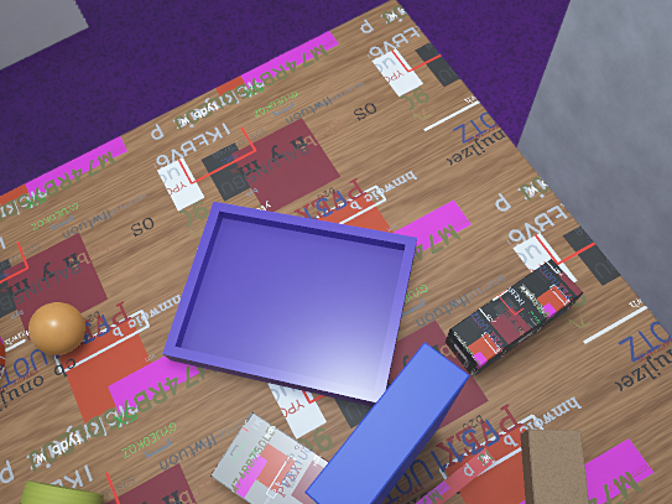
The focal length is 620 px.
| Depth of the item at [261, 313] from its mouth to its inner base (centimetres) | 1.3 cm |
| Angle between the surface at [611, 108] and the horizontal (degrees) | 90° |
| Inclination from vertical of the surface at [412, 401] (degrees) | 90° |
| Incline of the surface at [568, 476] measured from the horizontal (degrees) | 0° |
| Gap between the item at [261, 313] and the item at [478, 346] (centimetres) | 3.7 cm |
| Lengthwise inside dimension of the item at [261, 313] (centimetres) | 16.0 cm |
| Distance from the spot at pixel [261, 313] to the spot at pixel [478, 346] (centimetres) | 17.2 cm |
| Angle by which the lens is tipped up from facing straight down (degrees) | 25° |
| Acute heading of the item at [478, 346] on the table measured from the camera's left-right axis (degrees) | 35° |
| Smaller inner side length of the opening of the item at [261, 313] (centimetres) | 12.2 cm |
